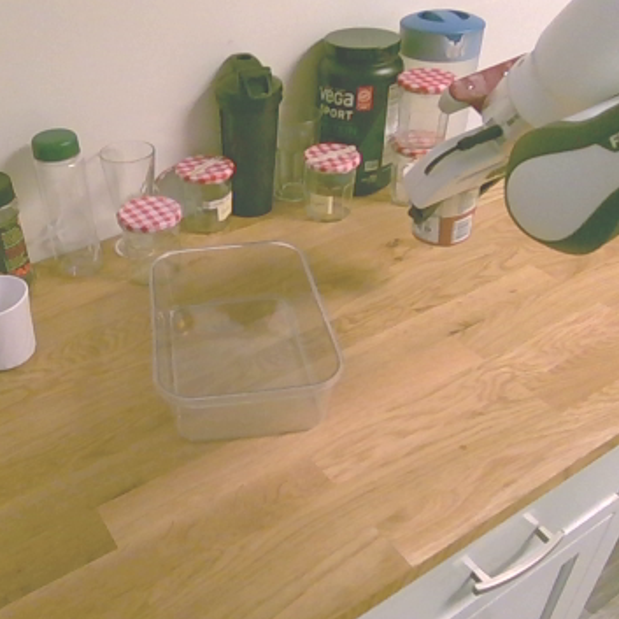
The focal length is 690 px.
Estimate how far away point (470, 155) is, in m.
0.622
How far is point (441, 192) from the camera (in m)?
0.654
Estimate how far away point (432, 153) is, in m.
0.628
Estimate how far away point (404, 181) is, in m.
0.670
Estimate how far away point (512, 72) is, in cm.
58.6
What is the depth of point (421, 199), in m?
0.656
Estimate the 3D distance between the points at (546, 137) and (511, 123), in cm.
12.0
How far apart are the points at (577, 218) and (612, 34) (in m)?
0.135
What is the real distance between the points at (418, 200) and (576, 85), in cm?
17.0
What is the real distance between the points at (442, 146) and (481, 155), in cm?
3.6
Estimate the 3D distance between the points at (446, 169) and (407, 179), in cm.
4.8
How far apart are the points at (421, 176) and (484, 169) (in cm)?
6.8
